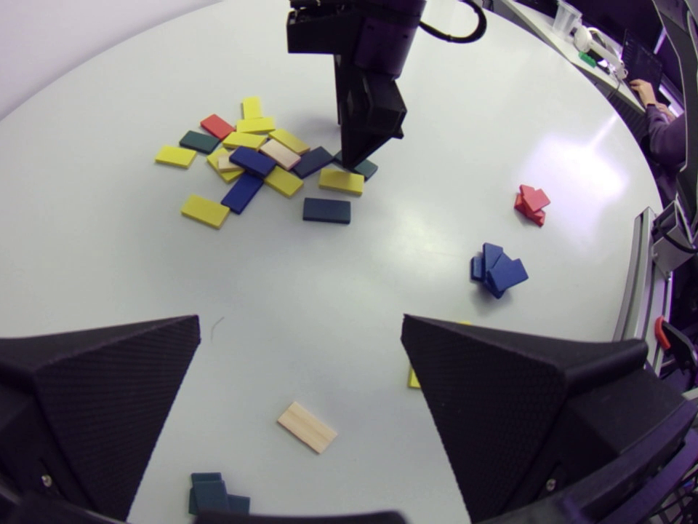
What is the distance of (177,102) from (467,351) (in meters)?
0.412

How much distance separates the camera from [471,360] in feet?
0.254

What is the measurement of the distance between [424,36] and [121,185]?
1.856ft

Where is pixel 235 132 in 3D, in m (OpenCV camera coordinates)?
(-0.117, -0.136, 0.315)

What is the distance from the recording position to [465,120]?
0.396 meters

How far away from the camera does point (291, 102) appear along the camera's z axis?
0.357 m

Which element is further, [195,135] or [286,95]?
[286,95]

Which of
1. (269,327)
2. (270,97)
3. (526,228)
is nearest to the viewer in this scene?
(269,327)

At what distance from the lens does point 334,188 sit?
0.996 feet

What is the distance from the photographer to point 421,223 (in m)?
0.307

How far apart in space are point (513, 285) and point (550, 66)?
0.675 m

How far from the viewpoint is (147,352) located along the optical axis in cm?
6.8

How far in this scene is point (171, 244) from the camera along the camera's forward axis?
10.05 inches

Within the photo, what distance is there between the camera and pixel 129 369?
0.059 metres

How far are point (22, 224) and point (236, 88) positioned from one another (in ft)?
1.032

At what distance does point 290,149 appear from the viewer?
12.21 inches

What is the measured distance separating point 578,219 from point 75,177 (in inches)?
24.23

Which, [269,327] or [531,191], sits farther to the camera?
[531,191]

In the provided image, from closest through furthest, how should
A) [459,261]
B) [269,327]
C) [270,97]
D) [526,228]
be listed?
[269,327] < [459,261] < [526,228] < [270,97]

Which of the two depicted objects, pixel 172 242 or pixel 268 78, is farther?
pixel 268 78

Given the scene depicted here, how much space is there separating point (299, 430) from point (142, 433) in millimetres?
165

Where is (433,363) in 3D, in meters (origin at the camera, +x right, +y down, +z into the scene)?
(0.027, 0.031, 0.097)

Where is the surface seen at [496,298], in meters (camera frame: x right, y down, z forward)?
(0.132, 0.033, 0.271)
